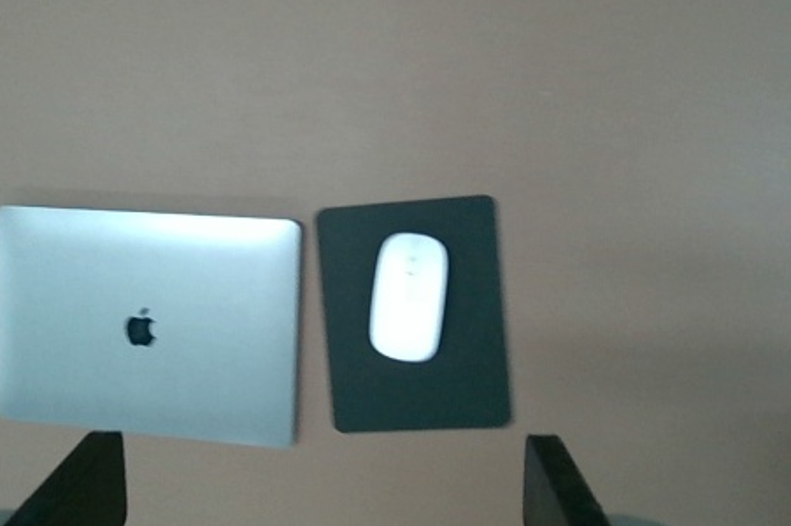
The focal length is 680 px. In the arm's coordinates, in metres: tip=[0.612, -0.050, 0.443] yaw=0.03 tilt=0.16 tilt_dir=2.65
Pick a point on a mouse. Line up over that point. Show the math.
Mouse: at (409, 295)
Going straight down, the gripper lands at: (427, 279)
Gap right in the image ≈ -0.016 m
Gap up in the image ≈ -0.014 m
Image right, in the arm's axes = (cos(yaw), sin(yaw)) = (cos(0.03), sin(0.03)) = (1.000, 0.030)
Image up, in the arm's axes = (-sin(yaw), cos(yaw)) = (-0.030, 1.000)
Move = gap right · image right + gap up · image up = -0.016 · (1.000, 0.030) + (-0.014) · (-0.030, 1.000) = (-0.016, -0.014) m
New position = tip + move = (0.612, -0.050) + (-0.016, -0.014) = (0.596, -0.064) m
Length of the move = √((-0.016)² + (-0.014)²) = 0.021 m
Lined up before moving (within 0.02 m)? 0.021 ≥ 0.02, so no
